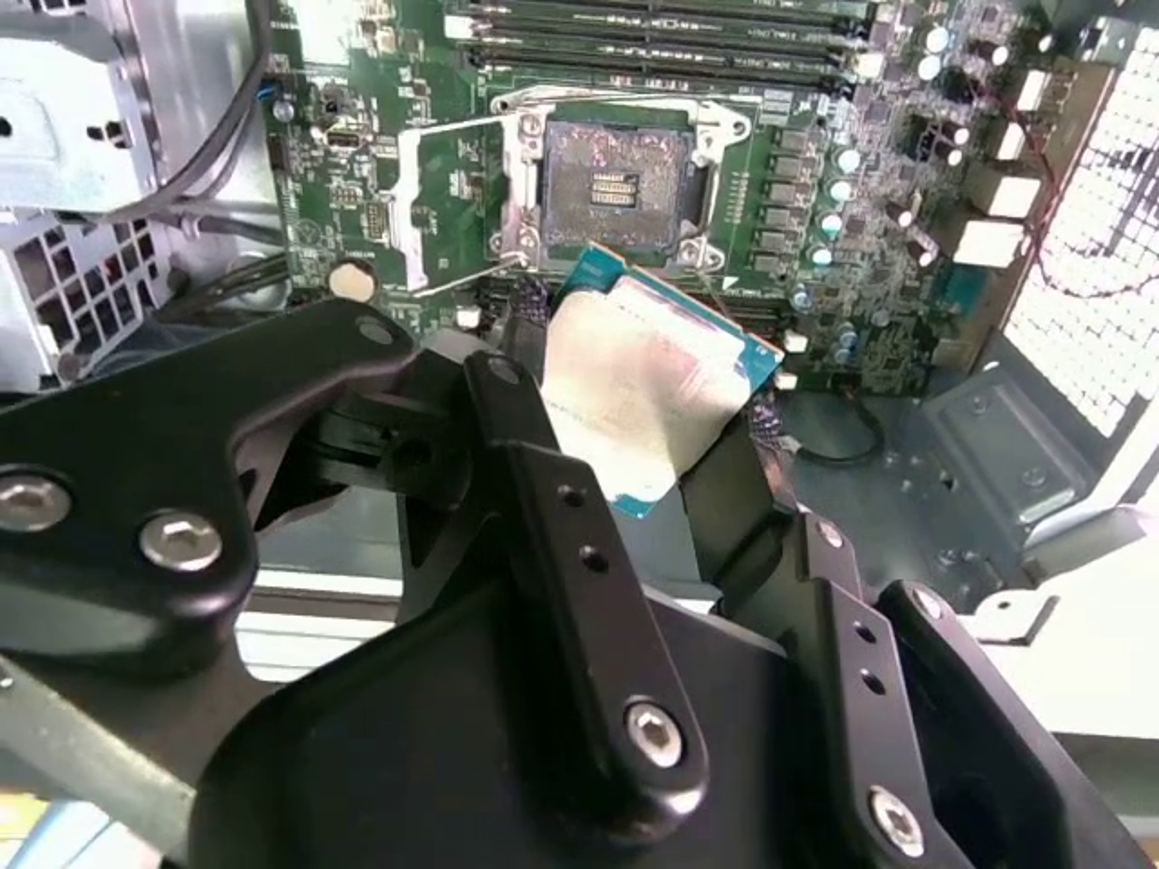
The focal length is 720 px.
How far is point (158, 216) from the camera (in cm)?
31.8
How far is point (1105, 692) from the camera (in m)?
0.25
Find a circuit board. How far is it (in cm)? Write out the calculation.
Pixel: (766, 152)
Edge pixels: (279, 197), (960, 197)
Size in the image = 960 - 279 = 681 px
Real size ≈ 28.6 cm
Depth = focal length × real size / size in the image = 720 × 28.6 / 681 = 30.2 cm
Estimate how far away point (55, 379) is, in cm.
27.3
